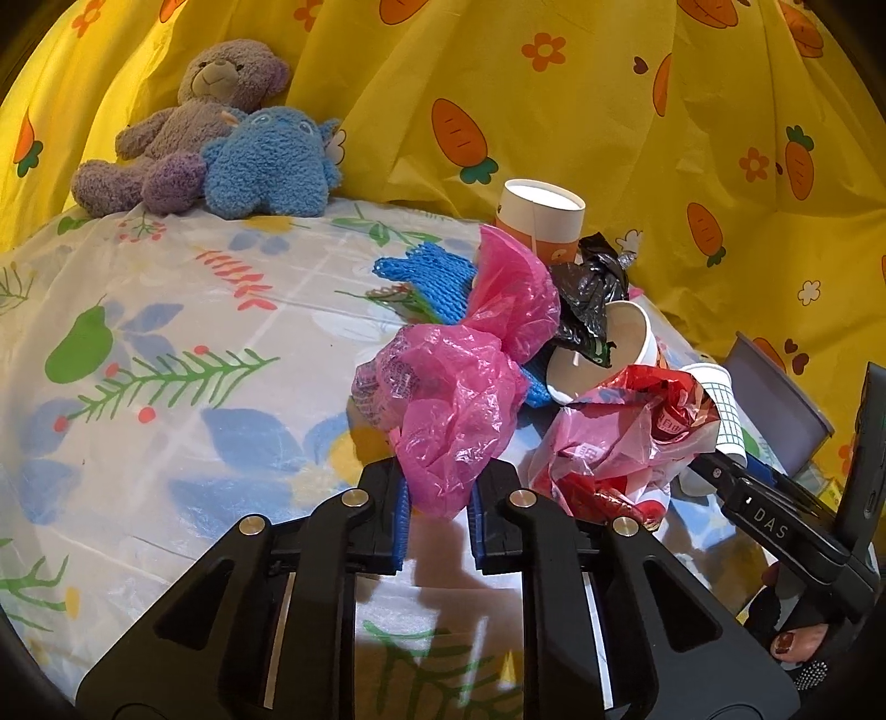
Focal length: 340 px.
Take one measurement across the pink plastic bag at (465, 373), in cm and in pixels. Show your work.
Actual size ~ 4.7 cm
Opposite edges: (411, 325), (516, 417)
Size in the image = sqrt((516 - 411)**2 + (417 - 325)**2) = 140 px
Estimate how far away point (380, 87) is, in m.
0.344
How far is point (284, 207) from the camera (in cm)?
35.2
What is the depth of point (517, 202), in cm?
17.7
